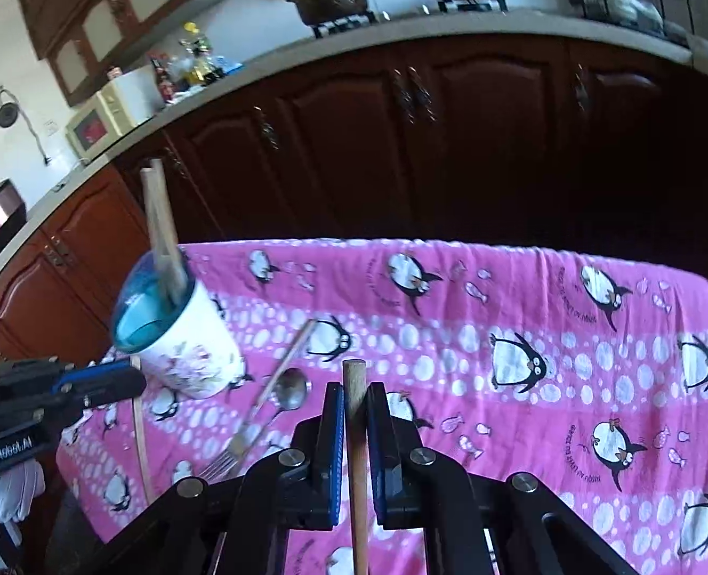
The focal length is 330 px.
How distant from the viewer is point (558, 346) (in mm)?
247

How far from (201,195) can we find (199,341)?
0.977m

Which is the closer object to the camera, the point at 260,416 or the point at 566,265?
the point at 566,265

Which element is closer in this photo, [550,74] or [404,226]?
[550,74]

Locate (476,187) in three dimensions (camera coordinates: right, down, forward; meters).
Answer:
(0.337, -0.279, 0.835)

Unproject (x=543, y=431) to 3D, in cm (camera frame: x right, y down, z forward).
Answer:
(15.4, 11.3, 21.5)

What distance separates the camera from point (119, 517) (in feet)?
0.761

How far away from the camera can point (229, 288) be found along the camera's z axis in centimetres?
43.3

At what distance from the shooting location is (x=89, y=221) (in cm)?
96.5

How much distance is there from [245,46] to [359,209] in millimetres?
982

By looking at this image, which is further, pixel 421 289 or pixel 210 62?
pixel 210 62

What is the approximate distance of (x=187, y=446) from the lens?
292mm

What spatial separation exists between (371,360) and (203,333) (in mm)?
168

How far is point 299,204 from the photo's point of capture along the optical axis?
1.043 meters

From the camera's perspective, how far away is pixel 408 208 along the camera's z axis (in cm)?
95.3

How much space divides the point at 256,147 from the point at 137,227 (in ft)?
2.375

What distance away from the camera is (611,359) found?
218mm

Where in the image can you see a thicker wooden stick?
(359, 491)
